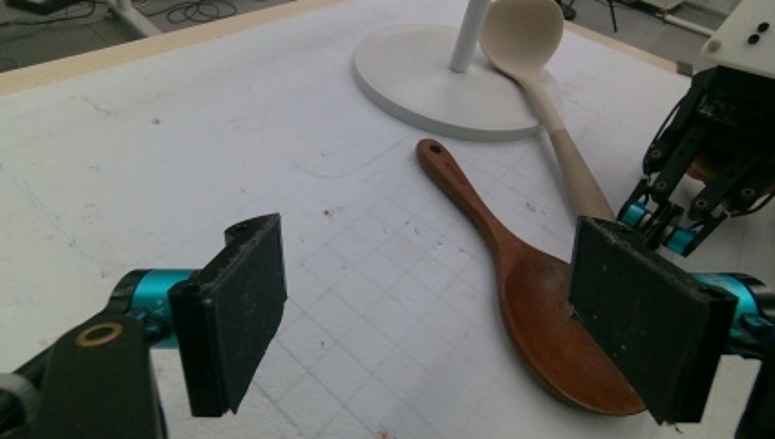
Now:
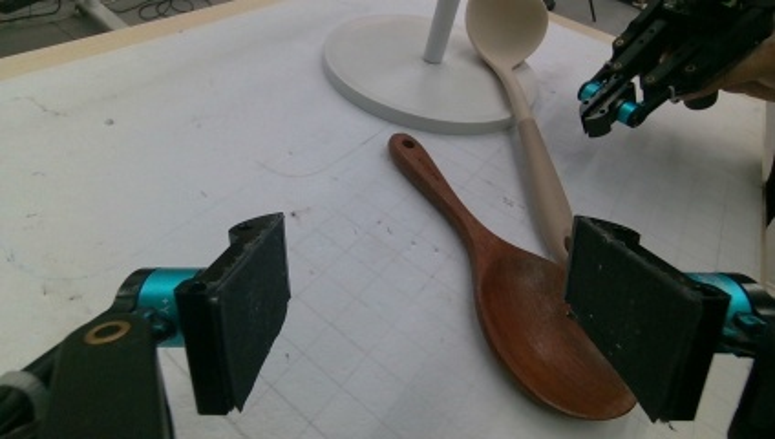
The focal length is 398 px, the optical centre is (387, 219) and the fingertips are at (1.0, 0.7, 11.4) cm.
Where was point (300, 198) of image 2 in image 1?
[333, 197]
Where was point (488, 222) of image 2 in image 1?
[512, 226]
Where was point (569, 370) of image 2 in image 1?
[588, 368]
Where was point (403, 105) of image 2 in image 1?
[429, 111]
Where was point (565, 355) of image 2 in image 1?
[584, 354]
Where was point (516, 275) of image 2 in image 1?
[538, 276]
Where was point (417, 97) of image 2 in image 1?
[443, 105]
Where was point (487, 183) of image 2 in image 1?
[510, 189]
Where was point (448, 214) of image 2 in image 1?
[473, 217]
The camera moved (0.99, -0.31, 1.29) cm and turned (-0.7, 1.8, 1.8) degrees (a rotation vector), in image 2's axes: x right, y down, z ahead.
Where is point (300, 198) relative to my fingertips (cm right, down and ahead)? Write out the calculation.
Match in image 1: (333, 197)
Lens distortion: small
Without the rotation = (333, 197) rotated by (0.7, -1.8, -1.8) degrees = (319, 194)
Shift in x = 319 - 300 = 19 px
Pixels from centre = 319 - 387 = -68 px
Depth = (focal length * move right - pixels from centre * move ahead) / shift = (398 * 0.99 - (-68) * 1.29) / 19 = (394.02 - (-87.72)) / 19 = 481.74 / 19 = 25.4 cm
Right of the camera = (x - centre x) * depth / focal length = (300 - 387) * 25.4 / 398 = -5.6 cm
Down from the camera = (y - centre y) * depth / focal length = (198 - 219) * 25.4 / 398 = -1.3 cm
From the fingertips = (right, down, depth) - fingertips = (-5.6, -1.3, 25.4) - (1.0, 0.7, 11.4) = (-6.6, -2.0, 14.0) cm
Between the fingers? no
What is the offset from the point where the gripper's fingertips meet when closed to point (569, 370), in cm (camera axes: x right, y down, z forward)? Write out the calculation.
Match in image 1: (588, 368)
Lens distortion: small
Without the rotation = (588, 368) rotated by (0.7, -1.8, -1.8) degrees = (576, 354)
Shift in y = 354 - 370 = -16 px
Pixels from centre = 354 - 219 = 135 px
Depth = (focal length * move down - pixels from centre * move ahead) / shift = (398 * (-0.31) - 135 * 1.29) / (-16) = (-123.38 - 174.15) / (-16) = -297.53 / (-16) = 18.6 cm
Right of the camera = (x - centre x) * depth / focal length = (569 - 387) * 18.6 / 398 = 8.5 cm
Down from the camera = (y - centre y) * depth / focal length = (370 - 219) * 18.6 / 398 = 7.1 cm
From the fingertips = (right, down, depth) - fingertips = (8.5, 7.1, 18.6) - (1.0, 0.7, 11.4) = (7.5, 6.4, 7.2) cm
Between the fingers? no
